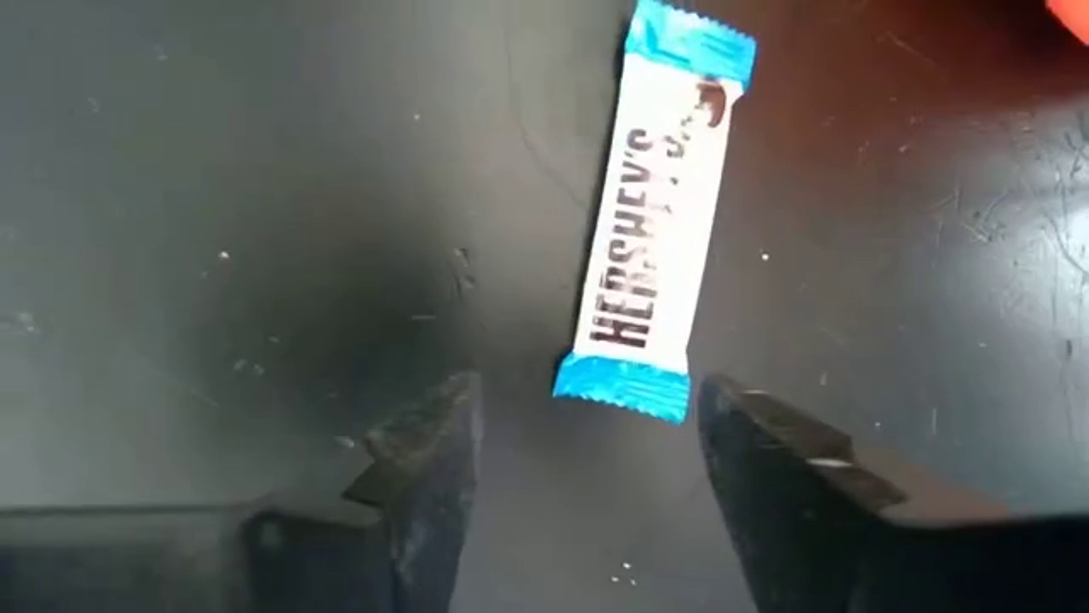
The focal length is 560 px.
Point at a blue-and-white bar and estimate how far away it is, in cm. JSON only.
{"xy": [655, 239], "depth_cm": 13.6}
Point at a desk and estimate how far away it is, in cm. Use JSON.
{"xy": [222, 203], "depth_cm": 11.6}
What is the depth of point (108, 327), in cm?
11.3
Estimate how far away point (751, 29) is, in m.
0.141
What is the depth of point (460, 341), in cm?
13.1
